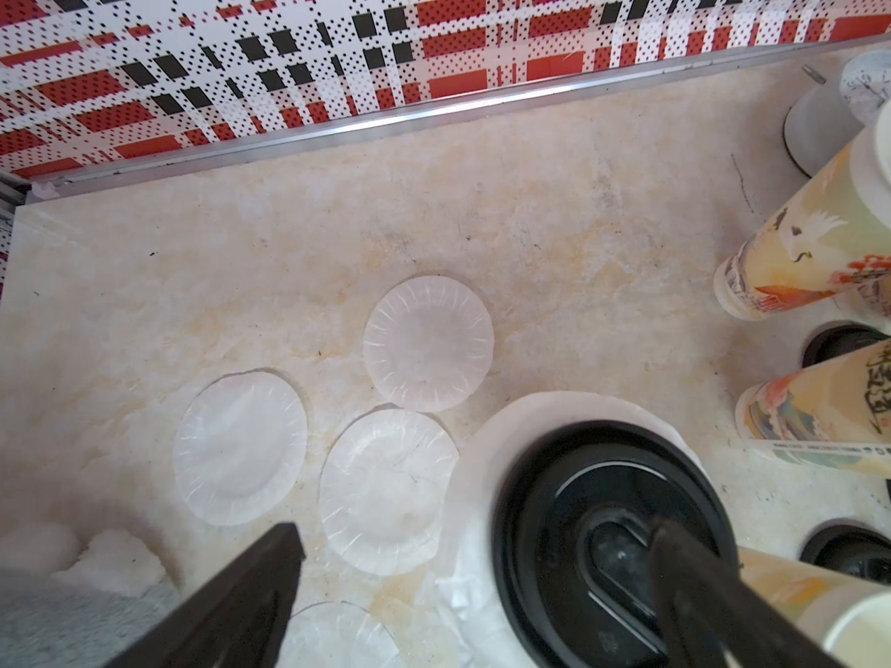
> How far are the tips of the gripper jaws from the black lid at pixel (567, 521)? Use mm. Return JSON.
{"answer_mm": 51}
